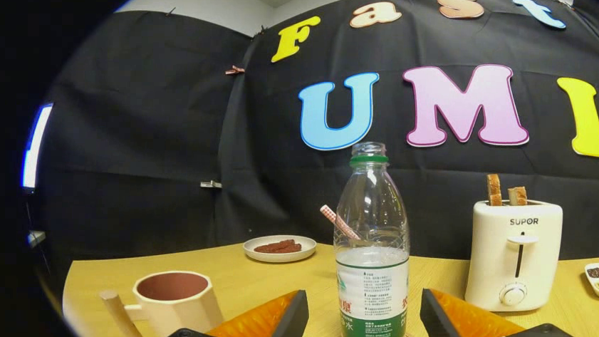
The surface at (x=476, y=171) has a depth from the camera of 45.8 centimetres.
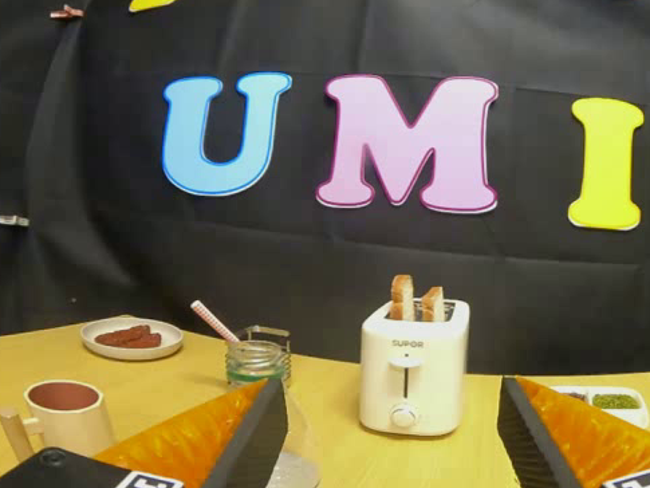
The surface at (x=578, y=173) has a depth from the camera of 71.9 centimetres.
